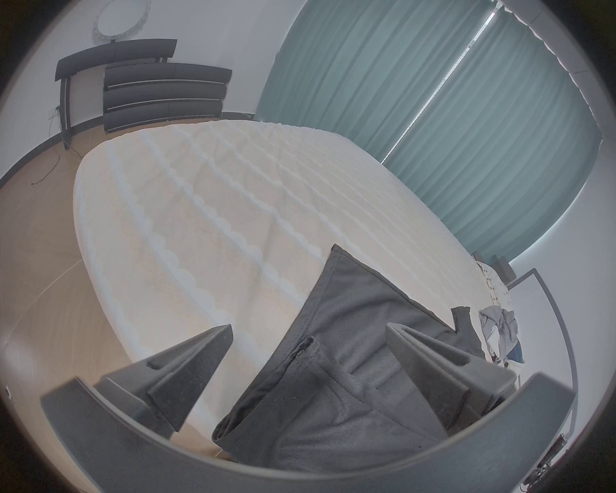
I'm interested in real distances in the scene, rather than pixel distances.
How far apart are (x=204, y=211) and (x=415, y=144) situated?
5.464 feet

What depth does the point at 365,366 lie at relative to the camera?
164mm

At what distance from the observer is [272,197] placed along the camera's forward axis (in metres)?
0.275

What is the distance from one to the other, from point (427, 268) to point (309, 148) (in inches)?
21.04

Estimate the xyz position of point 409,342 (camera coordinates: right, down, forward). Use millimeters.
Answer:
(50, 47, 67)

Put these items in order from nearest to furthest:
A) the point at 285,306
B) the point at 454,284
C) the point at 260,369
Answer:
the point at 260,369, the point at 285,306, the point at 454,284

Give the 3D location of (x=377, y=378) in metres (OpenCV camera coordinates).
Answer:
(0.085, 0.159, 0.159)

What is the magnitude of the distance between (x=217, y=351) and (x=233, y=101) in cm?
232.2

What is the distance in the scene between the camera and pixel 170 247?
14.9 cm

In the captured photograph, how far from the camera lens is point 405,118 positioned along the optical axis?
42.25 inches

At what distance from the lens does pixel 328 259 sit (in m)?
0.247

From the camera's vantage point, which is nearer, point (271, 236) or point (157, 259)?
point (157, 259)

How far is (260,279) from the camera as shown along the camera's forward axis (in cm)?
18.2

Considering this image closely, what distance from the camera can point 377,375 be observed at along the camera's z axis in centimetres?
16.2

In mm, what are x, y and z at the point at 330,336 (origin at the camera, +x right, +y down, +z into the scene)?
(27, 101, 173)

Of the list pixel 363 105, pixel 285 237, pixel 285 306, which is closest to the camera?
pixel 285 306

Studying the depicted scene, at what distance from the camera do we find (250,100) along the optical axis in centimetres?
154.5

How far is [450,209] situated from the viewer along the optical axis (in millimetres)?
1227

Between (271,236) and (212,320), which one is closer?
(212,320)

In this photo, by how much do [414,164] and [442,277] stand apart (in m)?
1.273

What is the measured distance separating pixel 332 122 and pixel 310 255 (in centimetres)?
173.8

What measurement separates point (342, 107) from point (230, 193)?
170.0cm

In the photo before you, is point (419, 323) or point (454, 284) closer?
point (419, 323)
